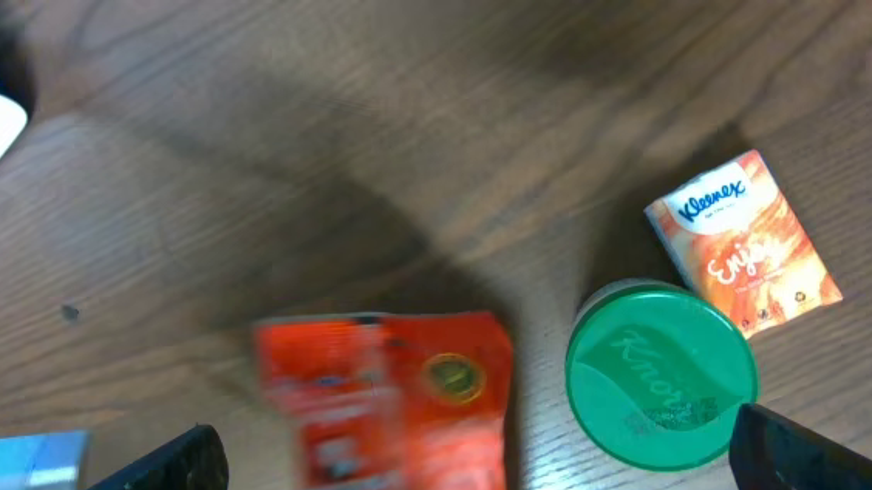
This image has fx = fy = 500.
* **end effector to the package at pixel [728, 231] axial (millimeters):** 133
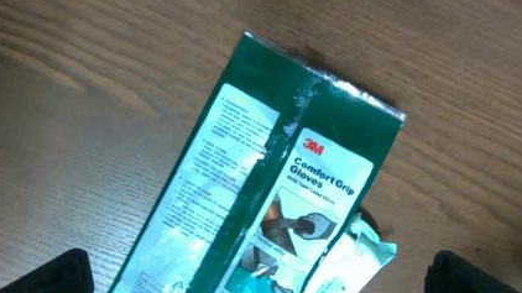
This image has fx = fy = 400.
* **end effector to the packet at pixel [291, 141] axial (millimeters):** 194
